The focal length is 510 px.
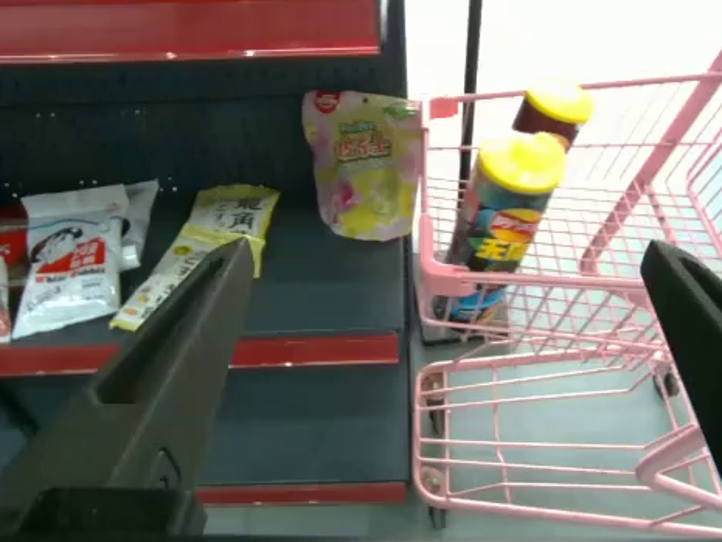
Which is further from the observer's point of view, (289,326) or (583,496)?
(583,496)

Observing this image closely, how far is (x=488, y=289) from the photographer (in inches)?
17.73

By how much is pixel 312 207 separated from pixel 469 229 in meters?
0.416

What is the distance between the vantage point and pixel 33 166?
835 mm

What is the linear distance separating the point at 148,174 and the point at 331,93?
0.341 m

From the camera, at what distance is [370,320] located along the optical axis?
65.7 centimetres

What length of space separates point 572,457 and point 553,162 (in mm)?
859

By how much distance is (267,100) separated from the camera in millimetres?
724

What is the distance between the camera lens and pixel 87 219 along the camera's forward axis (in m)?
0.755

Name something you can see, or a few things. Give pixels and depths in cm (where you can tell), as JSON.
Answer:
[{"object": "cart", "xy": [579, 281]}, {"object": "dark can", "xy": [499, 227], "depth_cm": 40.9}, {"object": "maroon can", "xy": [551, 114], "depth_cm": 44.6}]

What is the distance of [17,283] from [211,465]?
449 millimetres

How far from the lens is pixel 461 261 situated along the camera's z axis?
0.449m

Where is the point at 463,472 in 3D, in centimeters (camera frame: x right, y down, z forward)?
(20.6, 40.4, 100.5)

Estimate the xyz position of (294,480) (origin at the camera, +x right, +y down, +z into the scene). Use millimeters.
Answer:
(-117, 374, 923)

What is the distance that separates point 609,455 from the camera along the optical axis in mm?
1023

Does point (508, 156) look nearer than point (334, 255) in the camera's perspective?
Yes

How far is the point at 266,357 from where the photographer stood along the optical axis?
2.204ft
